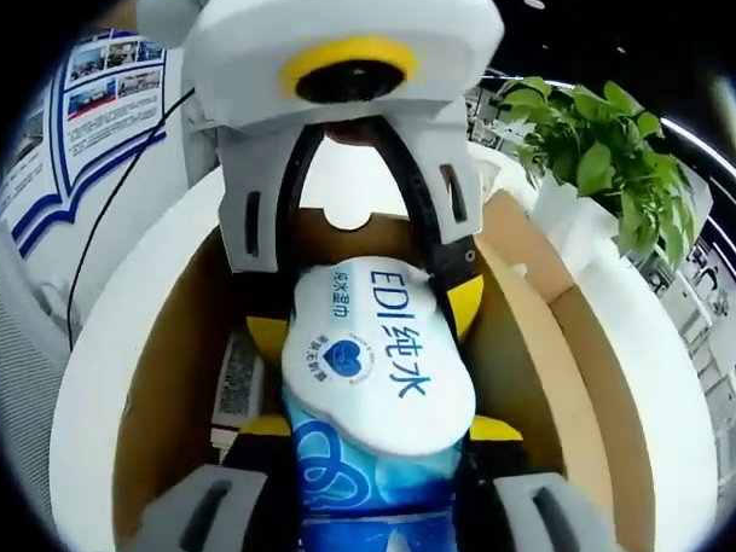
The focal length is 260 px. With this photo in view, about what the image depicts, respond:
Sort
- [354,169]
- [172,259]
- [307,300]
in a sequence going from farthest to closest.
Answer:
[354,169] → [172,259] → [307,300]

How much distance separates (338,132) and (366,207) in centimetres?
25.9

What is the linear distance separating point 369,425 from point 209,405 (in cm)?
9.6

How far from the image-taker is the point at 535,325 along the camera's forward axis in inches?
4.72

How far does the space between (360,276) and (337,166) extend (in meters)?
0.426

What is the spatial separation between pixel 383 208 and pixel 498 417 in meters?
0.314

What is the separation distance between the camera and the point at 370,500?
5.8 cm

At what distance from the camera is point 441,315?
4.52 inches

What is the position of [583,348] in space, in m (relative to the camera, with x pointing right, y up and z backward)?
(0.197, -0.063, -0.165)

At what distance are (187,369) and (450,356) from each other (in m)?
0.118

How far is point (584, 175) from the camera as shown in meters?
0.181

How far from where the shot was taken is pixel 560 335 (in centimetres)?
17.6

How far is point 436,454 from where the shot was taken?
6.7 cm

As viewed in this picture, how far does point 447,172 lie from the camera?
0.094m

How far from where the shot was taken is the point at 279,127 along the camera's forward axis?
7.0 cm

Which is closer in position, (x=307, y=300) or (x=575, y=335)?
(x=307, y=300)

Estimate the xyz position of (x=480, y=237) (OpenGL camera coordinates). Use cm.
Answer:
(7.5, 2.7, -15.8)

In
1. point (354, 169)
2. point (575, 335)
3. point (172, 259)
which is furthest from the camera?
point (354, 169)

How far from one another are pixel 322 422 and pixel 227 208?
0.089m

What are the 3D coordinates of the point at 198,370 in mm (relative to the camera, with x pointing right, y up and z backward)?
(-86, -45, -101)

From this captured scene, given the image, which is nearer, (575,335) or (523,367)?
(523,367)

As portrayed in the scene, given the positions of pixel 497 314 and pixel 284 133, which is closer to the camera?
pixel 284 133

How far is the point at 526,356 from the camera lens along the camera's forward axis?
8.9cm
